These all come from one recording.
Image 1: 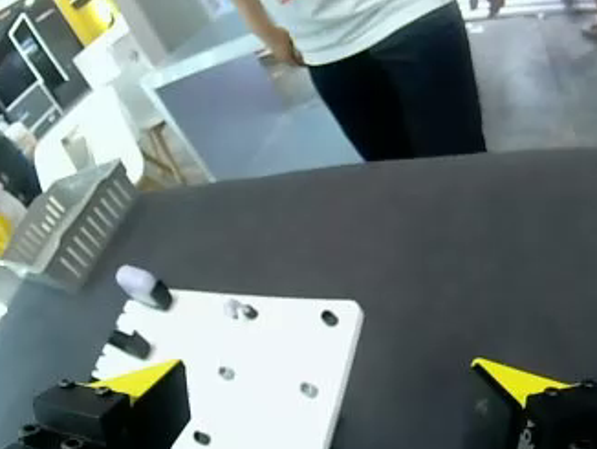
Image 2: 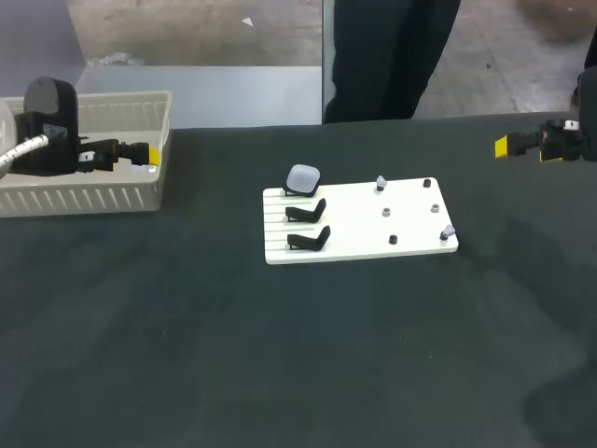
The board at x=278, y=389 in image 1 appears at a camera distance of 27.9 cm.
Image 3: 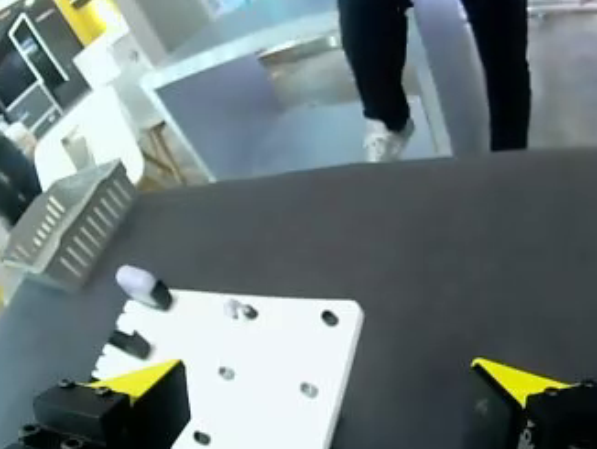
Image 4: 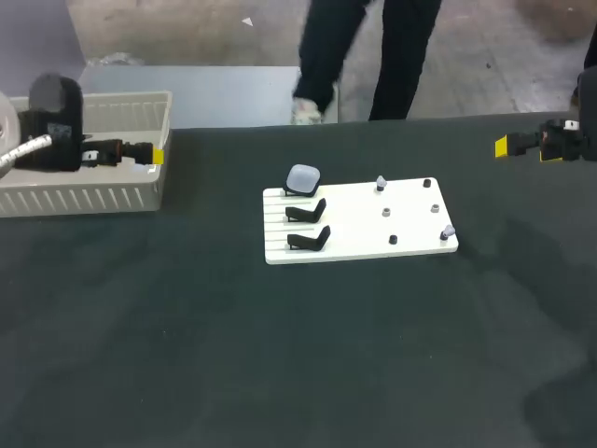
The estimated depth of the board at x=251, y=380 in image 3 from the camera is 29.7 cm.
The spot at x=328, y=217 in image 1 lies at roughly 39.6 cm from the camera.
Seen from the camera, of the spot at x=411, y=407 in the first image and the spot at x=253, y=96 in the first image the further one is the spot at x=253, y=96 in the first image.
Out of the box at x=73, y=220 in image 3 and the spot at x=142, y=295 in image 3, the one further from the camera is the box at x=73, y=220 in image 3.
